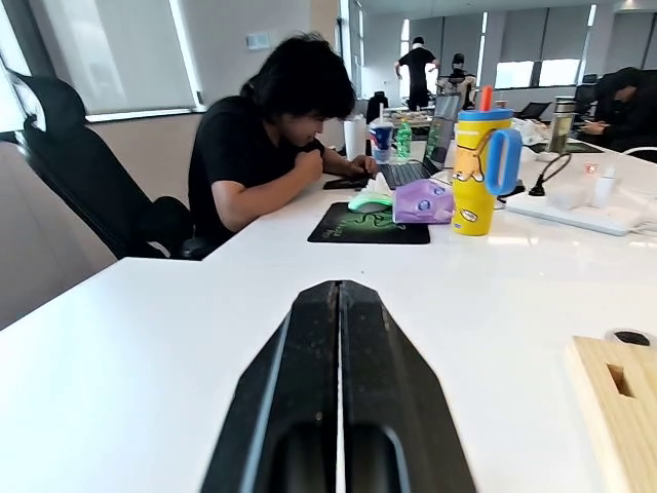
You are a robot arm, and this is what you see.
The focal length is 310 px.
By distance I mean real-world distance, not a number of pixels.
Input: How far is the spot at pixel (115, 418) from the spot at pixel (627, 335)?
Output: My estimate is 51.2cm.
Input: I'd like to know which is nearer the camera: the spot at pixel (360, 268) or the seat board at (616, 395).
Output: The nearer one is the seat board at (616, 395).
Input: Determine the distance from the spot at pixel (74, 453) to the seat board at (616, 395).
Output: Around 43.5cm, point to point.
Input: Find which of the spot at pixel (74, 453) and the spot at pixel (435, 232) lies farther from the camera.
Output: The spot at pixel (435, 232) is the more distant one.
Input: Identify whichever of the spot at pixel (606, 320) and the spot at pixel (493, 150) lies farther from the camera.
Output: The spot at pixel (493, 150) sits farther back.
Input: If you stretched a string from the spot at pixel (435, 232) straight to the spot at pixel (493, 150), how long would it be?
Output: Around 17.8cm, point to point.
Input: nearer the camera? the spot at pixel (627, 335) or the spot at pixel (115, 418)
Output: The spot at pixel (115, 418) is nearer the lens.
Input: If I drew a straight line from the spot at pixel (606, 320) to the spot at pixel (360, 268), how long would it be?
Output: Best guess: 31.3cm.
